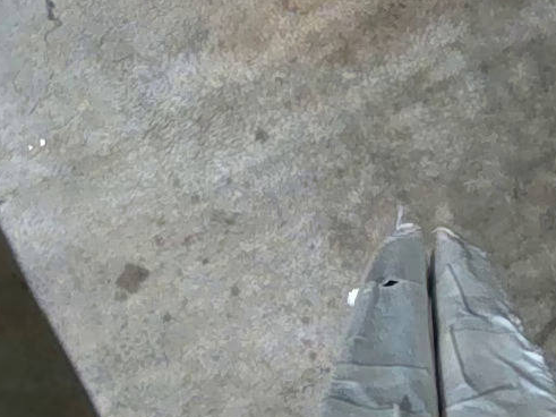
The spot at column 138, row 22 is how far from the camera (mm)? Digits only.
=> 541
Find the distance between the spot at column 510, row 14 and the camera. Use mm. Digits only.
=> 514
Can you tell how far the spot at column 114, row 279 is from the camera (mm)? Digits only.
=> 546
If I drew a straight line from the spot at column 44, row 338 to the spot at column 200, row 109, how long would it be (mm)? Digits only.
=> 203
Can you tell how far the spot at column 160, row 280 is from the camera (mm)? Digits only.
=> 542
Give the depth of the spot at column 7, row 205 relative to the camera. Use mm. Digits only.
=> 553
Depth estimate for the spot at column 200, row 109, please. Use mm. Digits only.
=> 538
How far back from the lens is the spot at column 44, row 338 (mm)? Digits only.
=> 552
